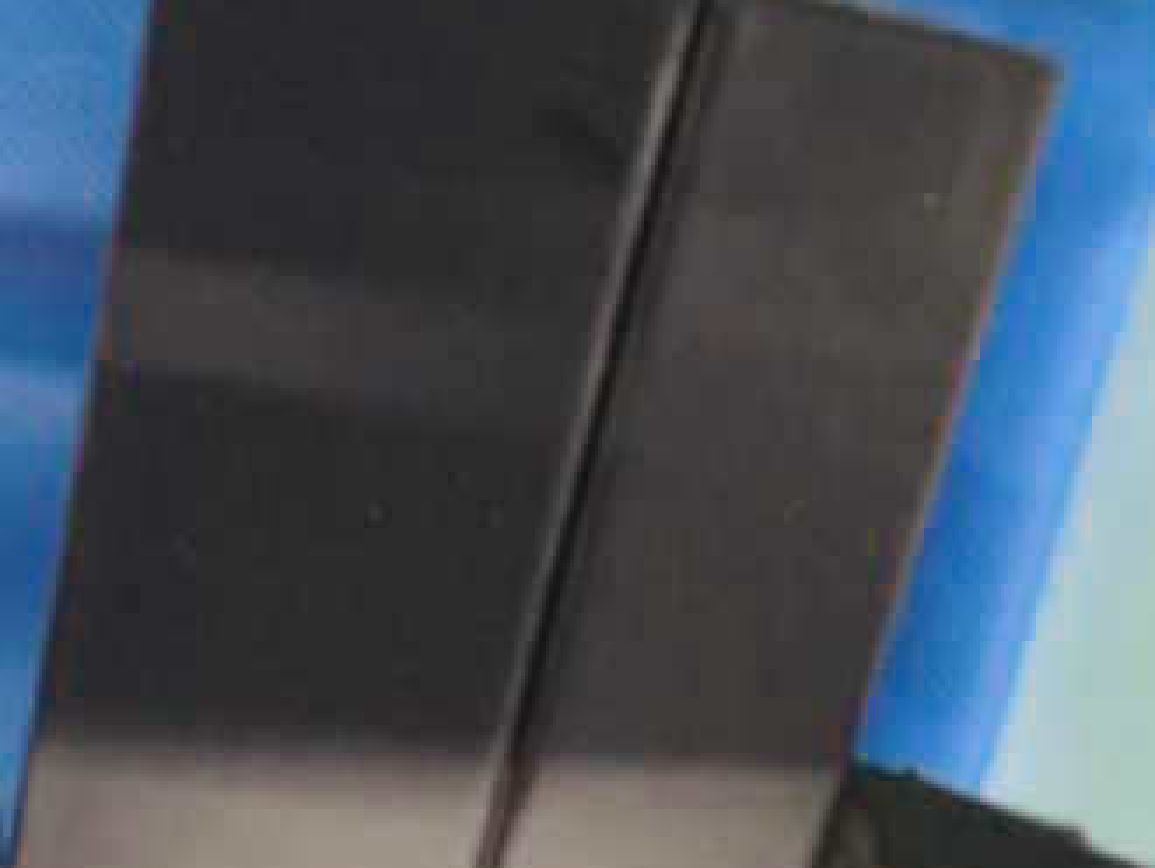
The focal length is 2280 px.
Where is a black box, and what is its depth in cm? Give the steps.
Pixel: (852, 152)
Edge pixels: (534, 718), (832, 796)
Apparent span = √((832 − 534)² + (796 − 718)²) = 308 px
Actual span ≈ 1.9 cm
Distance = focal length × actual span / apparent span = 2280 × 1.9 / 308 = 14.1 cm
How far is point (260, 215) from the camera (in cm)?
13.4
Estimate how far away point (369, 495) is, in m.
0.139
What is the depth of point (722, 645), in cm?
14.1
